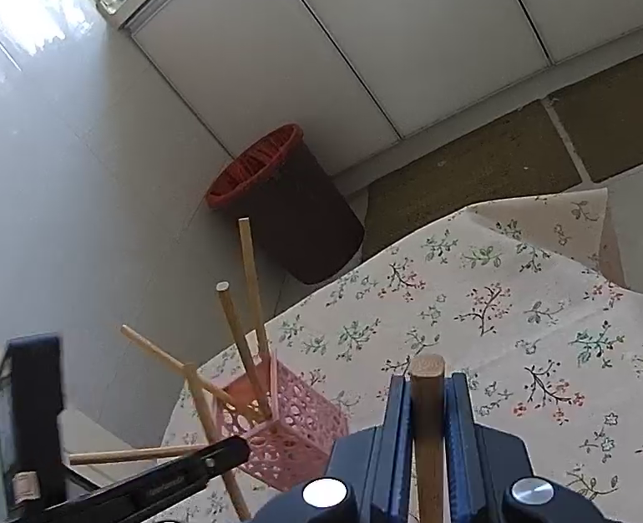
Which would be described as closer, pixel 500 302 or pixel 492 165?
pixel 500 302

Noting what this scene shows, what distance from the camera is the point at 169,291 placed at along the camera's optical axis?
3.219 ft

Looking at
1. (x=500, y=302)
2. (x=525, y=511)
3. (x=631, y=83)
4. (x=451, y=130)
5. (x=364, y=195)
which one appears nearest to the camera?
(x=525, y=511)

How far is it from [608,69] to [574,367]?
3.222 feet

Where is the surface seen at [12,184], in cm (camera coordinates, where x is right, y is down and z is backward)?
(-53.4, -12.8, -75.7)

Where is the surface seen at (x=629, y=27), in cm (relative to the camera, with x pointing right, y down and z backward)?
(66.3, -54.0, -91.6)

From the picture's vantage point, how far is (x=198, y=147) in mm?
1220

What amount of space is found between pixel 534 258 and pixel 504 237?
0.140 feet

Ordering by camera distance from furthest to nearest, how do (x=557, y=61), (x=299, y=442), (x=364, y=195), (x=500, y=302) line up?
(x=364, y=195), (x=557, y=61), (x=500, y=302), (x=299, y=442)

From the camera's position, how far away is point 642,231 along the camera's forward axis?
26.60 inches

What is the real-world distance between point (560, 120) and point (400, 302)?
29.42 inches

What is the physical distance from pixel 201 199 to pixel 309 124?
315 millimetres

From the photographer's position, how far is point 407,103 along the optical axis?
3.783 ft

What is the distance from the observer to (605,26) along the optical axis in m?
0.931

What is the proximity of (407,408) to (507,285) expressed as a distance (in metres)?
0.363

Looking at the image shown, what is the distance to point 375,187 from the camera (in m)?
1.311

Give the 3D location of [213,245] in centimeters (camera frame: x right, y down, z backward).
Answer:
(-24.4, -3.6, -114.1)

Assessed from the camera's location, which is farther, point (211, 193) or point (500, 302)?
point (211, 193)

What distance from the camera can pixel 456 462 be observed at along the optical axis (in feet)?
0.275

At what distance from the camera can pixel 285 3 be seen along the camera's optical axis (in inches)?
40.54

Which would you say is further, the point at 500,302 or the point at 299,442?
the point at 500,302

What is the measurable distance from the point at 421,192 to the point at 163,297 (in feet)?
2.010

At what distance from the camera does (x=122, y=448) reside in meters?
0.630
